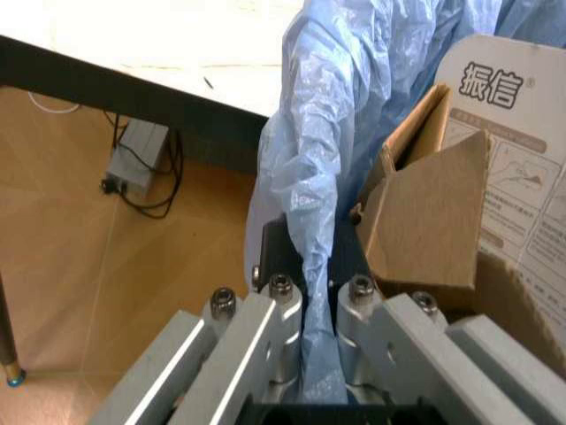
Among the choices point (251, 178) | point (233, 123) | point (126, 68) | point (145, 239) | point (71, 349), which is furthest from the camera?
point (251, 178)

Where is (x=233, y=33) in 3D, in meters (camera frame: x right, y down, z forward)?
(-0.039, -0.110, 0.232)

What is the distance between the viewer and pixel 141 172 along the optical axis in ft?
3.187

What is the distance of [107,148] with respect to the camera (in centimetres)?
101.3

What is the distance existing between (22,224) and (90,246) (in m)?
0.180

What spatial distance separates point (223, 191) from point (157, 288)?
369 mm

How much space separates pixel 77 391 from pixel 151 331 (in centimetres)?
19.3

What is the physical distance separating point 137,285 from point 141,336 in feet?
0.382

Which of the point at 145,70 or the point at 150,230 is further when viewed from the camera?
the point at 150,230

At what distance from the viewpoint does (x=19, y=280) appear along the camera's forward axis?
758mm

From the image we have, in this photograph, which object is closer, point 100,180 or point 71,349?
point 71,349

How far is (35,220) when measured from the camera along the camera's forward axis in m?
0.832

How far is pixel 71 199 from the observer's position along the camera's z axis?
89.3cm

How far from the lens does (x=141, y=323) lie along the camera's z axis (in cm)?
82.3

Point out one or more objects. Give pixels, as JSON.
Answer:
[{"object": "printed white packet", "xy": [522, 151]}]

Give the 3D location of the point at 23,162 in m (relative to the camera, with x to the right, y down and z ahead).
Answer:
(-0.804, -0.120, 0.886)

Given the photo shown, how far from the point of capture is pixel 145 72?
0.625ft

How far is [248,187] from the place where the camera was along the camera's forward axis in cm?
117.0
